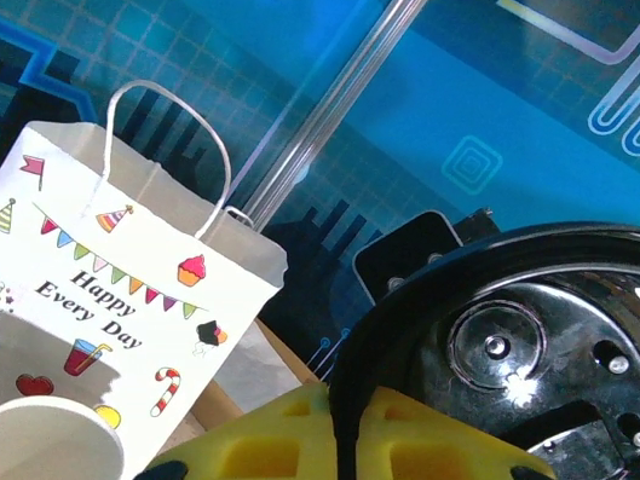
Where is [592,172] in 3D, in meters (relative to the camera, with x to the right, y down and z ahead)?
(0.388, -0.097, 0.652)

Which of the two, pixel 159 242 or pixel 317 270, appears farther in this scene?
pixel 317 270

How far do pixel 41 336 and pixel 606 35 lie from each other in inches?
30.91

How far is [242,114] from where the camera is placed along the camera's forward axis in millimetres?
717

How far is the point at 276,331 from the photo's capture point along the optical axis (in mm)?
859

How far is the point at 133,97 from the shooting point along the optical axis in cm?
57.0

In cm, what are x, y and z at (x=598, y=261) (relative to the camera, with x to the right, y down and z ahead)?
(4.5, 0.3, 7.4)

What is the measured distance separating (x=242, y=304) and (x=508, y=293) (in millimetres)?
290

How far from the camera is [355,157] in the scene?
817 mm

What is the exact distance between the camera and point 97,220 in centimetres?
34.6

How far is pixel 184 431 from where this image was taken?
1.881 ft

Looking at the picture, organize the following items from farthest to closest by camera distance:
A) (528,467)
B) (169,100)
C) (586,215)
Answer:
(586,215) > (169,100) > (528,467)

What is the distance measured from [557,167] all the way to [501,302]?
0.67m

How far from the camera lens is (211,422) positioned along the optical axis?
586 mm

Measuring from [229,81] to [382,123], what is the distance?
0.898 feet

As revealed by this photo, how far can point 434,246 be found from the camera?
0.19m

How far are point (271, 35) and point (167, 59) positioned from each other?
15.9cm

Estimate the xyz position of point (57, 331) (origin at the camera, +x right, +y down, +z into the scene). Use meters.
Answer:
(-0.205, 0.072, 0.373)

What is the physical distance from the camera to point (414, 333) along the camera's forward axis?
78 millimetres

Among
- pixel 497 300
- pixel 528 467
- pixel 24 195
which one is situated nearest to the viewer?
pixel 528 467

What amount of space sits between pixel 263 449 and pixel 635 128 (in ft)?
2.43

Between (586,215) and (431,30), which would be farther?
(431,30)

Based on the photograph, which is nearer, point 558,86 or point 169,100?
point 169,100
